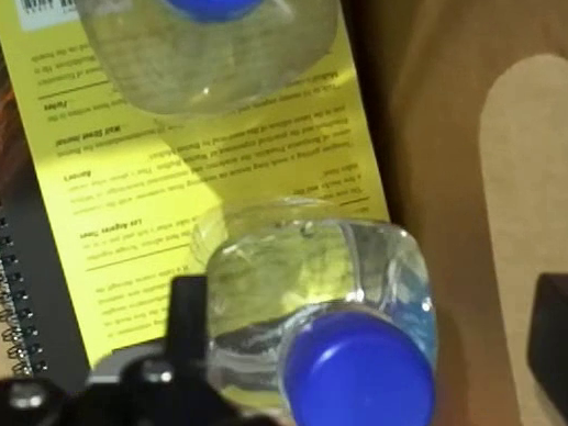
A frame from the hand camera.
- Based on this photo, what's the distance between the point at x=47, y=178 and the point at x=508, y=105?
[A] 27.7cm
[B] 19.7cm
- B
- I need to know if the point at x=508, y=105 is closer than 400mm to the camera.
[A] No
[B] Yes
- B
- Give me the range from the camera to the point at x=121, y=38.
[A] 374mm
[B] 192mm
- B
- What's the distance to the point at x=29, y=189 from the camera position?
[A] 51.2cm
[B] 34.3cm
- B
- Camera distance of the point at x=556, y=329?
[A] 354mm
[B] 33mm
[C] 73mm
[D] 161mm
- D
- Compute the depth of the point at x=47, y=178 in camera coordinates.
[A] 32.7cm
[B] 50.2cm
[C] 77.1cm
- A
